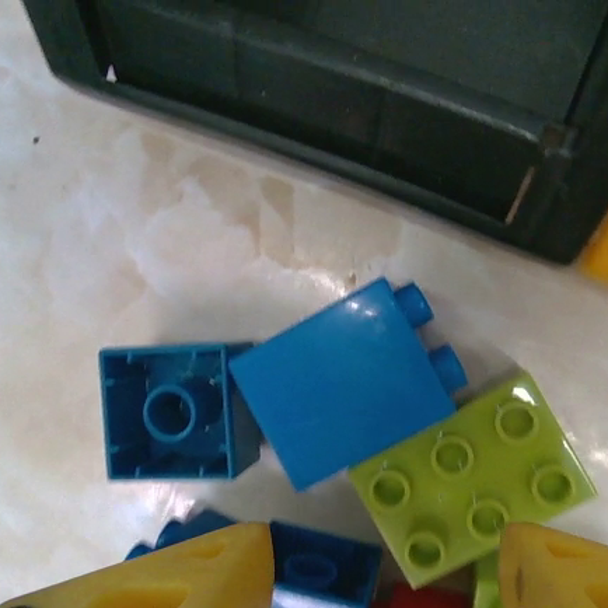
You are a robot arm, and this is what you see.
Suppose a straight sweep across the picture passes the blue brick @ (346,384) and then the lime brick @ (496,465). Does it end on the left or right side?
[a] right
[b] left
[a]
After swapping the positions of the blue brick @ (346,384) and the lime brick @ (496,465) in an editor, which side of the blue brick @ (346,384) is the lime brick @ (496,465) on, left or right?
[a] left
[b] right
[a]
